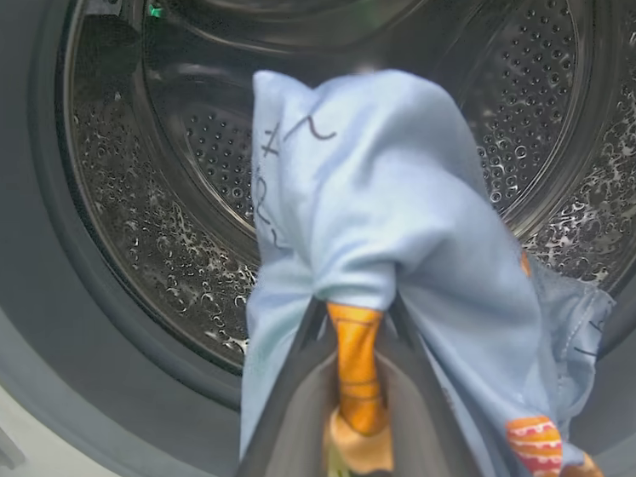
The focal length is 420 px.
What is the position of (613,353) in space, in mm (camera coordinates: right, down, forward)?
(158, 62, 210)

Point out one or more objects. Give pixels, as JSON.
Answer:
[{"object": "clothes", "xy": [372, 192]}]

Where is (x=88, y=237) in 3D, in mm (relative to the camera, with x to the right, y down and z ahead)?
(-122, -1, 229)

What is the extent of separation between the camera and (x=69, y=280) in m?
0.202

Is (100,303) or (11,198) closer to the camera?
(11,198)

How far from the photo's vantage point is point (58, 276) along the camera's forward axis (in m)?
0.193

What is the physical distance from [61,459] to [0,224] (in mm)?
130

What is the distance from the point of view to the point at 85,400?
0.189m

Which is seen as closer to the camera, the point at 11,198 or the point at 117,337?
the point at 11,198

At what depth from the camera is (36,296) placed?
0.178 meters

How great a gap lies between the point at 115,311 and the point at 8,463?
0.087 m

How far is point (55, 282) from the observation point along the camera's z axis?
0.627ft

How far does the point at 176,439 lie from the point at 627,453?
0.742 feet

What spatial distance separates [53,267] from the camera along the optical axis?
0.623ft

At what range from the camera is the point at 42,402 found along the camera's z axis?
0.184 meters

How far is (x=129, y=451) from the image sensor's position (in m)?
0.202

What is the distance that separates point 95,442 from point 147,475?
0.031m
